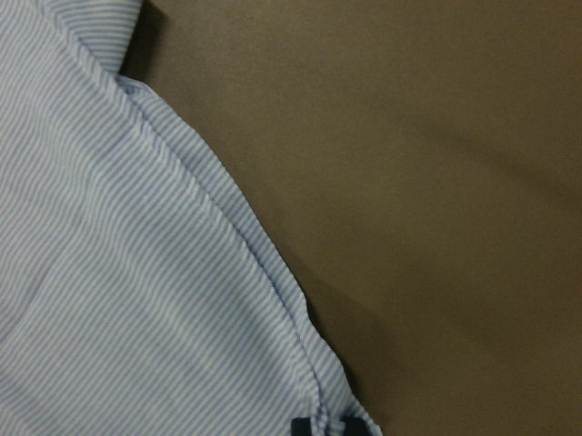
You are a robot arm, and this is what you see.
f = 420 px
Point <390, 364> is how far from the camera? In cm, please. Just the number.
15

Point <466, 327> is how far from the camera? In cm, please. Just the number.
15

Point <64, 66> is how far from the camera? In cm, please. Just the number.
17

Point <296, 292> is how far from the camera? In cm, please. Just the number.
16

Point <228, 364> is how far from the camera? In cm, please. Just the number.
15

Point <88, 104> is how far from the camera? In cm, please. Just the number.
17

distance from point <466, 327> to point <426, 182>? In cm, please. Just the number.
5

How far back from the lens is point <426, 182>? In cm, please. Just the number.
15

